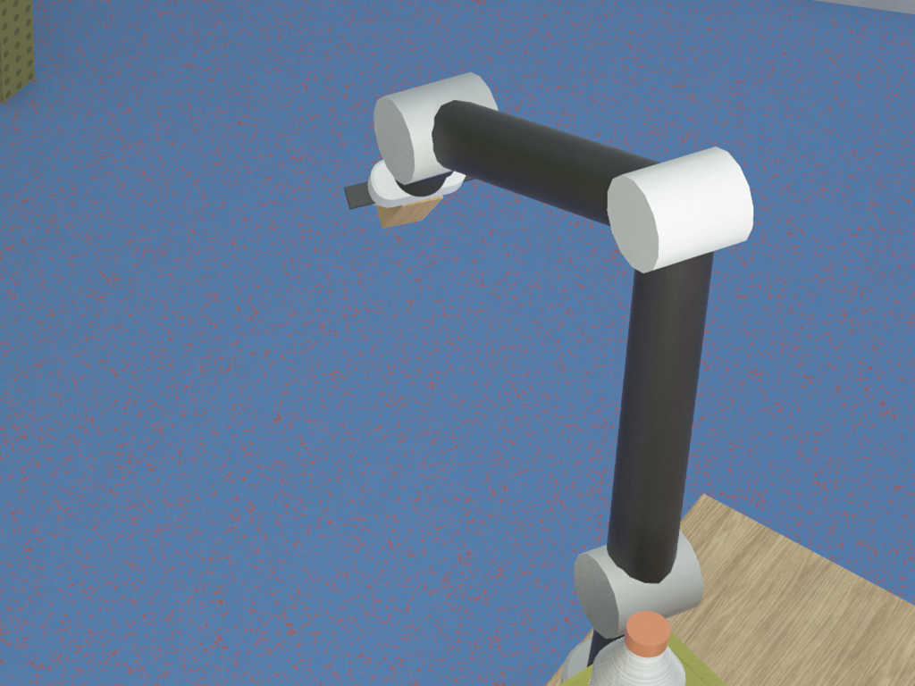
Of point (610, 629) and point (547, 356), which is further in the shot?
point (547, 356)

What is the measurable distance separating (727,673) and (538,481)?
138.8cm

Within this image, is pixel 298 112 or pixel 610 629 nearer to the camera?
pixel 610 629

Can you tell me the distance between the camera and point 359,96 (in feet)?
14.329

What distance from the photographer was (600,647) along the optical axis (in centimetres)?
234.6

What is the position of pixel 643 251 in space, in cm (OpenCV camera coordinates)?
(13.6, -6.7, 203.4)

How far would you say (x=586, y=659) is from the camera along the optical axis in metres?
2.409

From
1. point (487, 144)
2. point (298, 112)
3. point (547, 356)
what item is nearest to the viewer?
point (487, 144)

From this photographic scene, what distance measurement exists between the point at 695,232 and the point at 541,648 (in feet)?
5.516

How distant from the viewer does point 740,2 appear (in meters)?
4.609

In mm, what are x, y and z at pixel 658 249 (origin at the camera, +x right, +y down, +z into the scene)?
(145, -67, 2012)

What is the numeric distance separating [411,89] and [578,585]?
17.04 inches

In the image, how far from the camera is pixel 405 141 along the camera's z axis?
2.258 metres

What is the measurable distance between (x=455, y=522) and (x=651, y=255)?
1778mm

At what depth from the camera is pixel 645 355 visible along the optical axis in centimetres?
211.6

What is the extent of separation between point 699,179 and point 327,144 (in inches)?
90.45

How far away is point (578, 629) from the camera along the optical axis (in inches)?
144.05

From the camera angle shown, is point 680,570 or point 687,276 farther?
point 680,570

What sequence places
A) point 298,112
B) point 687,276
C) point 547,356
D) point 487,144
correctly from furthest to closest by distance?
point 298,112, point 547,356, point 487,144, point 687,276

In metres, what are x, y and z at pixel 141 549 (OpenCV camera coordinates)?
(-0.418, 0.274, 3.693)

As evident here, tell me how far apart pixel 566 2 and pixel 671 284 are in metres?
2.562

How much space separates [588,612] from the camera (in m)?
2.317

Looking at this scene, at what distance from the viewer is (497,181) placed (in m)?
2.199
